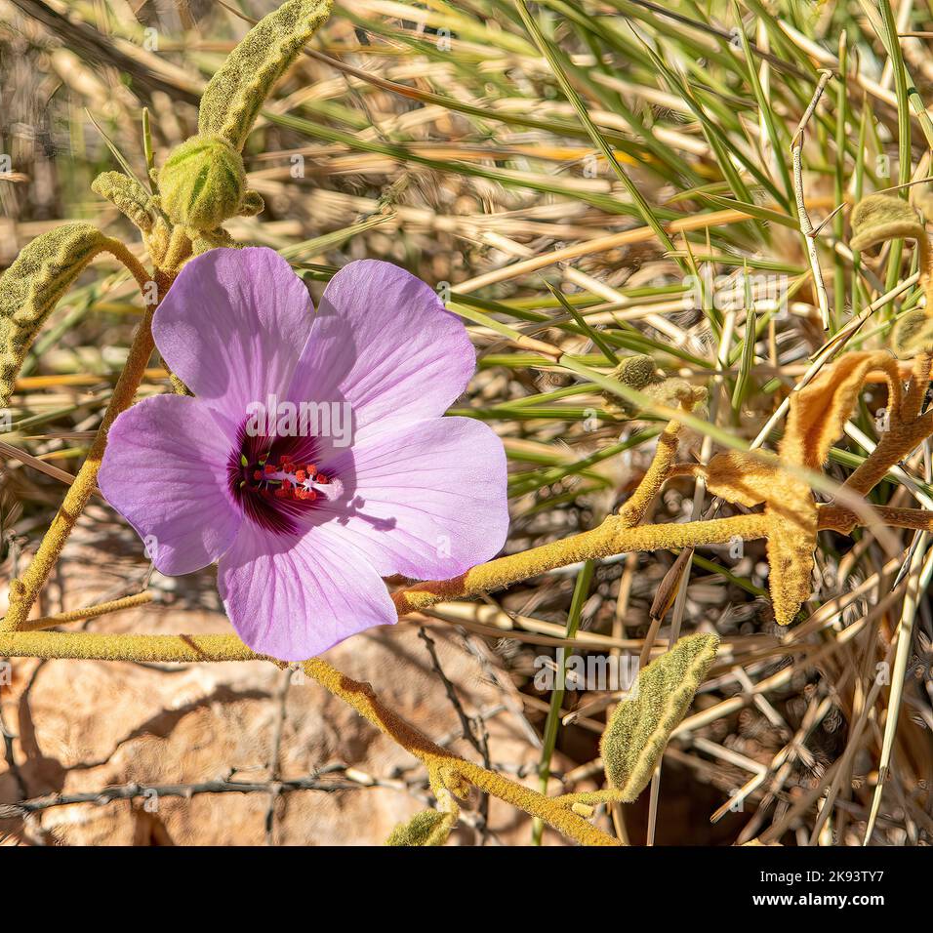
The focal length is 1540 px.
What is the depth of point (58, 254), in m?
0.229
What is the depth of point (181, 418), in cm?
23.5
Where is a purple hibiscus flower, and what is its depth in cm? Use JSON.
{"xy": [309, 446], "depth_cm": 26.5}
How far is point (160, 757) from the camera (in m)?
0.299
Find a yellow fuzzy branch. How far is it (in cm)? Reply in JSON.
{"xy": [450, 759], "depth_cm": 24.3}
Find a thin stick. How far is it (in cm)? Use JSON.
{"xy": [800, 202], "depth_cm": 27.6}
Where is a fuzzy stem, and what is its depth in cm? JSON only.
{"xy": [78, 489], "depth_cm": 24.4}
